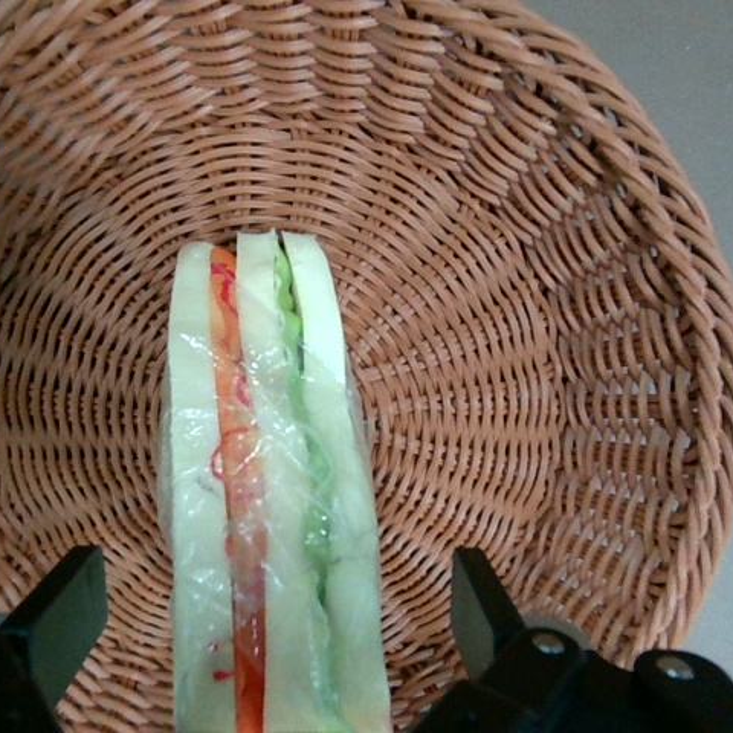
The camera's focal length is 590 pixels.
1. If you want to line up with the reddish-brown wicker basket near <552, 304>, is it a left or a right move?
right
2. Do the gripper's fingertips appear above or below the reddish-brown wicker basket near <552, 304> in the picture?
Below.
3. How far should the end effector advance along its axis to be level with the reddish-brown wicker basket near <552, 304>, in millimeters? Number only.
65
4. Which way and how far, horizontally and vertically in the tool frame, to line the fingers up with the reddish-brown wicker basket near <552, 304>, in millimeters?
95 right and 68 up
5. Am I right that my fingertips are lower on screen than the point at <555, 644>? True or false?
False.
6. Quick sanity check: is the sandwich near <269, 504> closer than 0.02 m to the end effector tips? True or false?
False.
